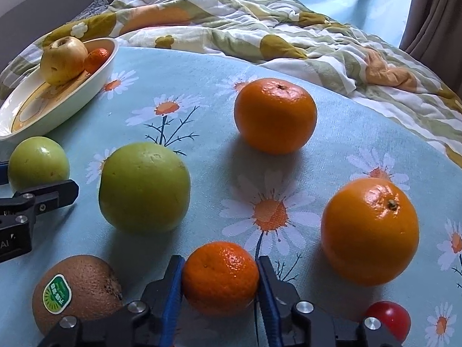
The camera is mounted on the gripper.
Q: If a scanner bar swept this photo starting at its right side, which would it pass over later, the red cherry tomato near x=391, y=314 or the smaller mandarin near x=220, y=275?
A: the smaller mandarin
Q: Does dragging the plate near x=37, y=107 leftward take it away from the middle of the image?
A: yes
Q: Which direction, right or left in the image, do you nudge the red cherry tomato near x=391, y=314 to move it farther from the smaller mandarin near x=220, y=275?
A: right
